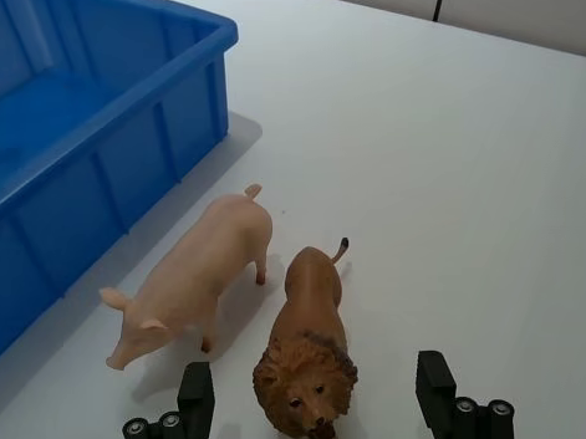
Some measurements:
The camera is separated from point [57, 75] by 37 centimetres.
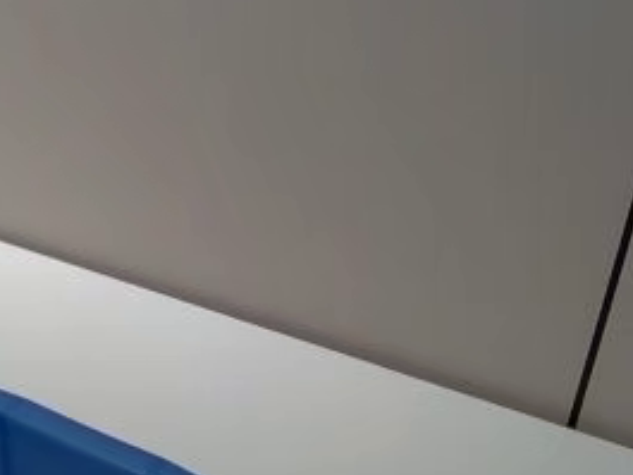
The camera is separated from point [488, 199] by 52 centimetres.
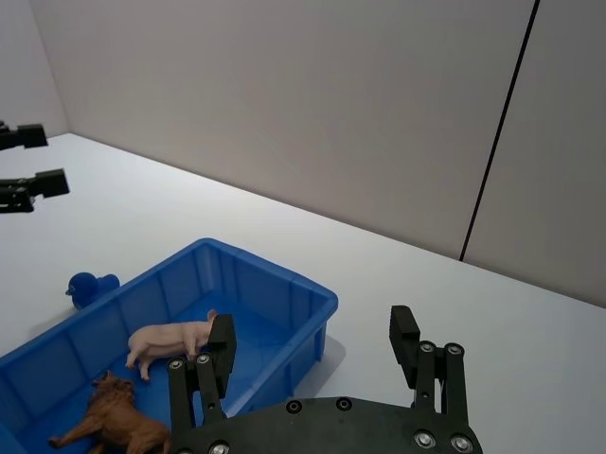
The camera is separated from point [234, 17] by 55 centimetres.
